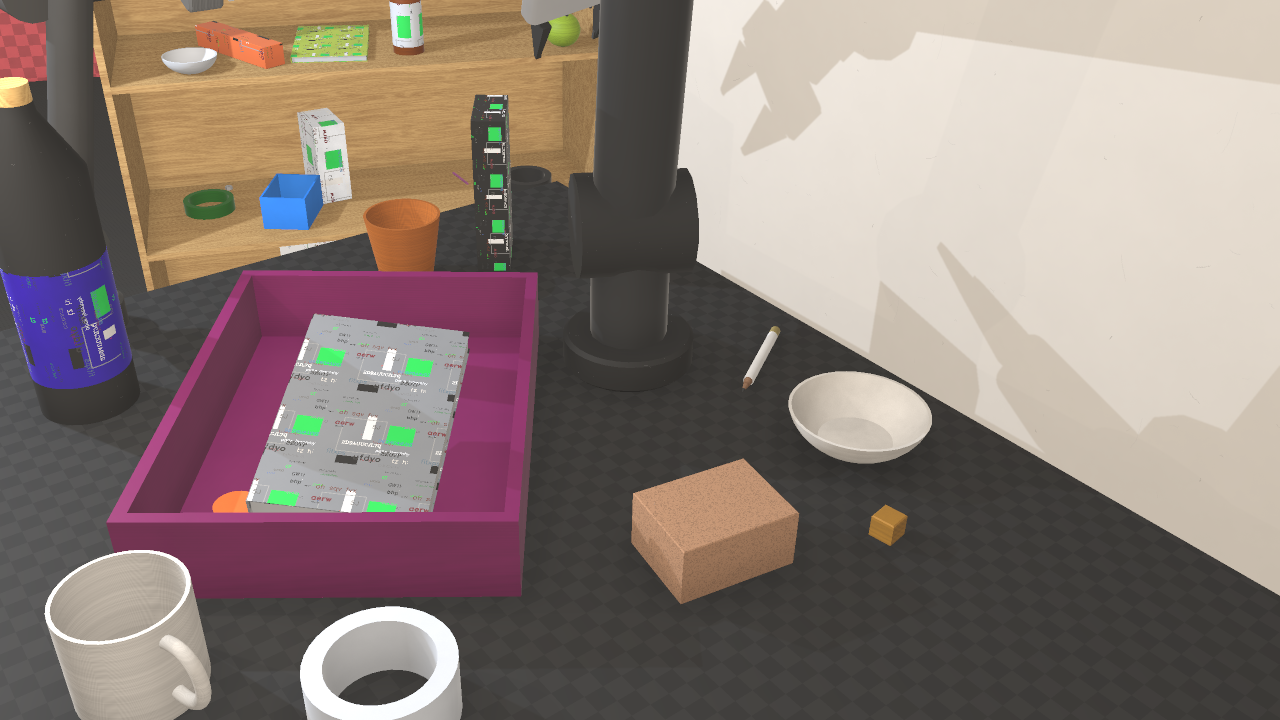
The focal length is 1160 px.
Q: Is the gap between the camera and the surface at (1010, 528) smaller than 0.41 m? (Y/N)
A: N
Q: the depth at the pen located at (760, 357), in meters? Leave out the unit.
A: 1.195
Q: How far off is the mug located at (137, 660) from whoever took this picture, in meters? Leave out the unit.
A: 0.751
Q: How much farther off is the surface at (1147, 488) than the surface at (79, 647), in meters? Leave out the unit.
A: 0.500
